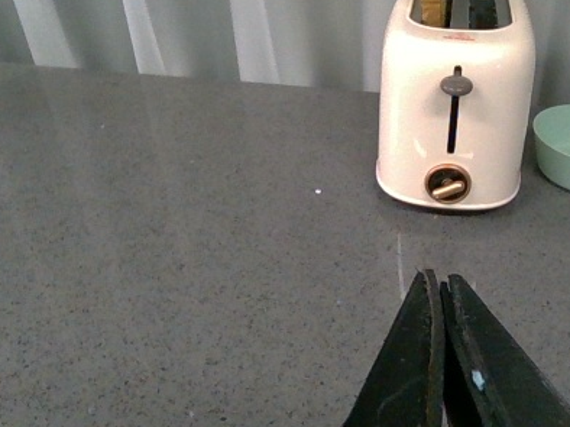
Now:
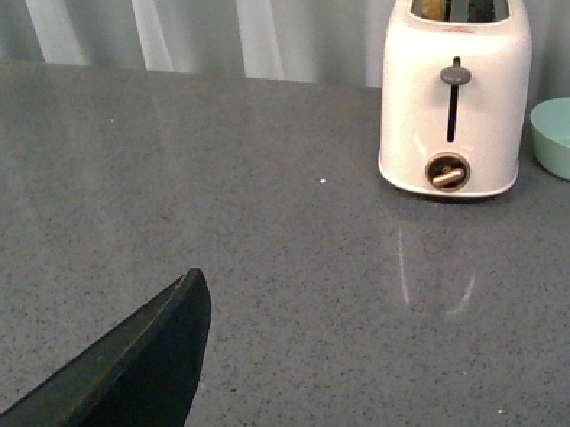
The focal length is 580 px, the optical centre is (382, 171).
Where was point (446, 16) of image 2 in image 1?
[446, 21]
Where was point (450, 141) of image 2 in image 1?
[450, 152]
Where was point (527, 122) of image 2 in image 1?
[529, 131]
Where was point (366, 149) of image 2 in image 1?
[364, 158]
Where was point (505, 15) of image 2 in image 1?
[507, 20]
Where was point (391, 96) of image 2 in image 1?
[389, 105]
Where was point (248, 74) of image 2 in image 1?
[242, 78]
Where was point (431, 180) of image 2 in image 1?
[431, 192]
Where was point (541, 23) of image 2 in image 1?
[544, 27]
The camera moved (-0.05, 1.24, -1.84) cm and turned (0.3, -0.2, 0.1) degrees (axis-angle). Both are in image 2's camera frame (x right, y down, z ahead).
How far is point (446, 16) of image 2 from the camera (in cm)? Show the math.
Same point in image 1: (446, 21)
Lens distortion: small
With the camera's turn undone = (446, 21) rotated by (-0.3, 0.2, -0.1) degrees = (448, 24)
Parallax in y = 24 - 16 = 8 px, too small to triangulate
Depth ~ 53.7 cm
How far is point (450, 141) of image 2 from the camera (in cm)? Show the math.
Same point in image 1: (450, 152)
Lens distortion: small
With the camera's turn undone = (450, 152) rotated by (-0.3, 0.2, -0.1) degrees = (452, 155)
Parallax in y = 155 - 141 = 14 px
Pixels from centre = 155 - 171 = -16 px
Depth = (focal length * move down - pixels from centre * move ahead) / parallax = (580 * 1.24 - (-16) * (-1.84)) / 14 = (719.2 - 29.44) / 14 = 689.76 / 14 = 49.3 cm
